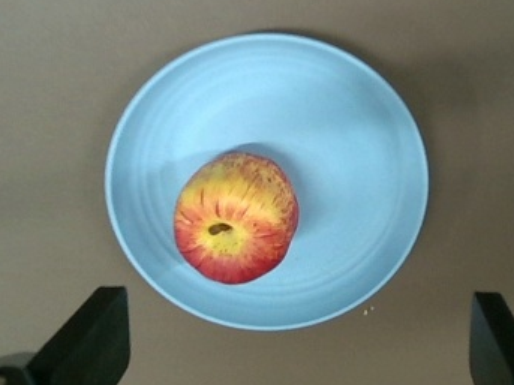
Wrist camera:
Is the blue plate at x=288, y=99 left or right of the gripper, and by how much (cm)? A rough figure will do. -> 2 cm to the left.
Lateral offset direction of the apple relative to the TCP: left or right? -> Left.
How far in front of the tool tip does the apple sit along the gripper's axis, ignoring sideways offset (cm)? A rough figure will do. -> Around 16 cm.
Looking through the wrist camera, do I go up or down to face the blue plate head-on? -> Up.
